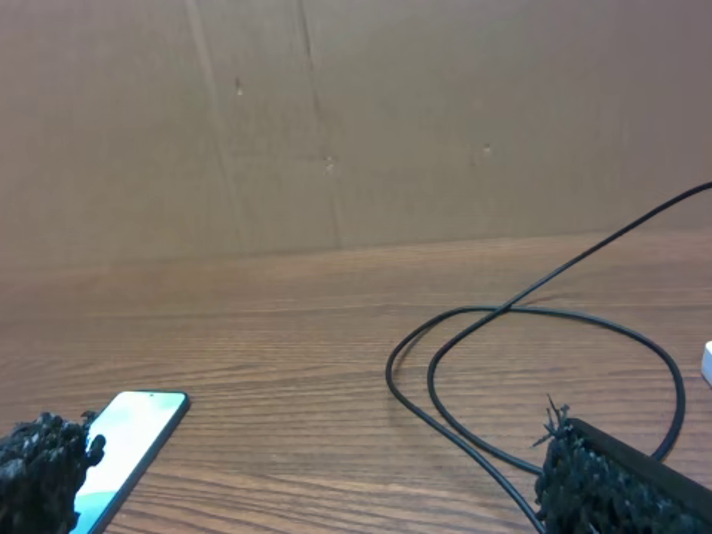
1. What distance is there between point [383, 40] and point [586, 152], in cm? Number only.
25.8
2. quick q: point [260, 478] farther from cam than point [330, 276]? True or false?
false
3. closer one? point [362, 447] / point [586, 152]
point [362, 447]
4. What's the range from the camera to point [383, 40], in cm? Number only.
54.3
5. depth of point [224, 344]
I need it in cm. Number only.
48.3
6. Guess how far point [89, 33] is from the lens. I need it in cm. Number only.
59.7
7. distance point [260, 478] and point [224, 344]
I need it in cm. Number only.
18.4
